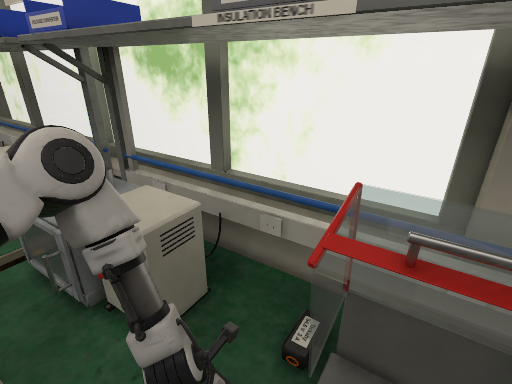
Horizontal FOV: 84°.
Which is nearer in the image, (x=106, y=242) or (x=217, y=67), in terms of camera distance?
(x=106, y=242)

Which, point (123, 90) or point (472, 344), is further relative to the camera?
point (123, 90)

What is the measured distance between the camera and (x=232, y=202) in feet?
3.174

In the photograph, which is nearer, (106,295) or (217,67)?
(106,295)

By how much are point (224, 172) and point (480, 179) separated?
2.644ft

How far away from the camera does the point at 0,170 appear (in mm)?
279

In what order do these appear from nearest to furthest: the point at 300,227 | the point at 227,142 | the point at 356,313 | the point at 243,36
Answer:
the point at 356,313 → the point at 243,36 → the point at 300,227 → the point at 227,142

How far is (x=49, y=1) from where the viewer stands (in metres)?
1.645

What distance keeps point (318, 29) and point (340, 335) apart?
65.6 centimetres

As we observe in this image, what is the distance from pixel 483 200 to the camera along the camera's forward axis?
0.635 metres

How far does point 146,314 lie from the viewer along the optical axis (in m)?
0.377

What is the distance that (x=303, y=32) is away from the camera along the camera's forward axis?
1.931ft

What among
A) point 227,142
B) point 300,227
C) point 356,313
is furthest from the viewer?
point 227,142

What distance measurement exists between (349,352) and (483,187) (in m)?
0.499

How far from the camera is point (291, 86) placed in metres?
1.035

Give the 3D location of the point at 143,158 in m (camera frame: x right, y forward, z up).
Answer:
(-0.467, 1.178, 0.139)

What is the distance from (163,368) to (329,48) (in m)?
0.960

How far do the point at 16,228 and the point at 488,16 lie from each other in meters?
0.634

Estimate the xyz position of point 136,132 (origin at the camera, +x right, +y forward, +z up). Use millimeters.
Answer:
(-680, 1616, 339)

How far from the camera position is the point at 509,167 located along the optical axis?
1.942 feet

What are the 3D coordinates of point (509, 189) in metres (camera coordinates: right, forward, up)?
(0.539, 0.604, 0.005)

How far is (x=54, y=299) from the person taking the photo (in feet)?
2.860

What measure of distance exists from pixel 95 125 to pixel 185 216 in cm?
84.3
